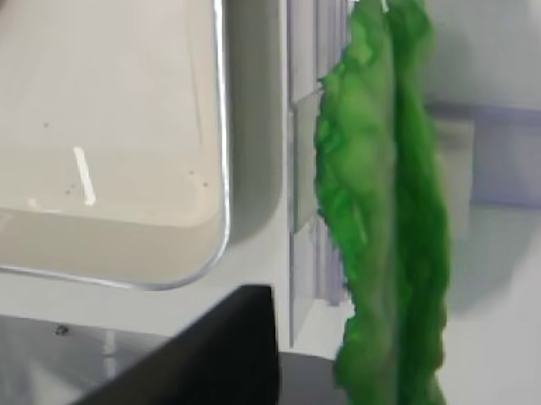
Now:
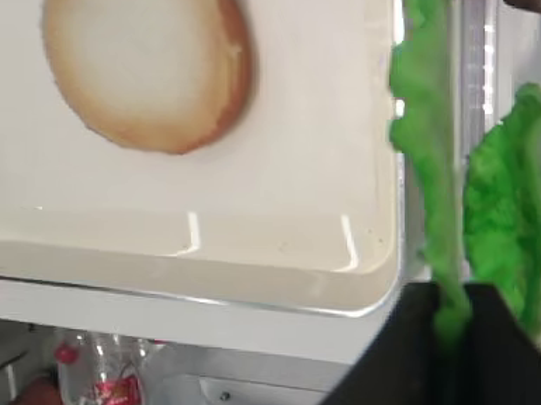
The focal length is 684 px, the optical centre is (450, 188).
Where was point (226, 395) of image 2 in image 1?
[63, 330]
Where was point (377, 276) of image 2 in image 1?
[198, 231]
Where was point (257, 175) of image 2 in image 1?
[20, 89]
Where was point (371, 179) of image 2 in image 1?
[188, 102]
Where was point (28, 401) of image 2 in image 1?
out of view
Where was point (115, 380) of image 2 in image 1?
out of view
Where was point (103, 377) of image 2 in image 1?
out of view
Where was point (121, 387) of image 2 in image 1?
out of view
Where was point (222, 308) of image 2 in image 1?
out of view
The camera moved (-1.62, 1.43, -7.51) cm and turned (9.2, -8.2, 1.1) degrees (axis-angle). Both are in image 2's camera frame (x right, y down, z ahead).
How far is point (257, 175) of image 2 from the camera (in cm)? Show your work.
Same point in image 1: (20, 89)
Lens distortion: small
Corrected for the turn = (20, 89) rotated by (-9.2, 8.2, -1.1) degrees = (149, 210)
Shift in x = 149 - 257 = -108 px
Pixels from centre = 149 - 450 = -301 px
Depth = (focal length * move right - pixels from centre * move ahead) / shift = (684 * (-1.62) - (-301) * (-7.51)) / (-108) = (-1108.08 - 2260.51) / (-108) = -3368.59 / (-108) = 31.2 cm
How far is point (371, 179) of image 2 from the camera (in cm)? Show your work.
Same point in image 1: (188, 102)
Lens distortion: small
Corrected for the turn = (188, 102) rotated by (-9.2, 8.2, -1.1) degrees = (296, 218)
Shift in x = 296 - 371 = -75 px
Pixels from centre = 296 - 450 = -154 px
Depth = (focal length * move right - pixels from centre * move ahead) / shift = (684 * (-1.62) - (-154) * (-7.51)) / (-75) = (-1108.08 - 1156.54) / (-75) = -2264.62 / (-75) = 30.2 cm
